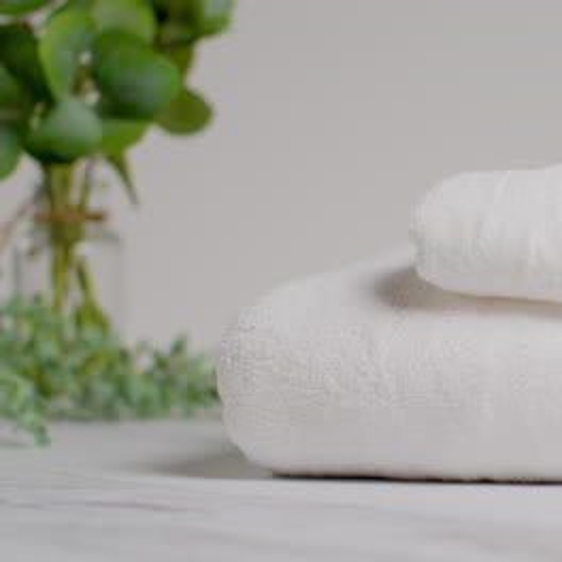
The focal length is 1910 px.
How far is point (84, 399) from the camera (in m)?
1.07
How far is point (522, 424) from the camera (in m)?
0.79
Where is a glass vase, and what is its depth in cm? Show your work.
Pixel: (71, 265)
Opposite edges: (22, 224), (122, 309)
Apparent size = sqrt((122 - 22)**2 + (309 - 224)**2) = 131 px
Real size ~ 7.7 cm
Distance = focal length * real size / apparent size = 1910 * 7.7 / 131 = 112.3 cm
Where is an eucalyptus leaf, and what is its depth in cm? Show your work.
Pixel: (64, 50)
Opposite edges: (56, 98), (75, 11)
Apparent size = sqrt((75 - 56)**2 + (98 - 11)**2) = 89 px
Real size ~ 4.7 cm
Distance = focal length * real size / apparent size = 1910 * 4.7 / 89 = 100.9 cm
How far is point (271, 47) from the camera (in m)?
1.47
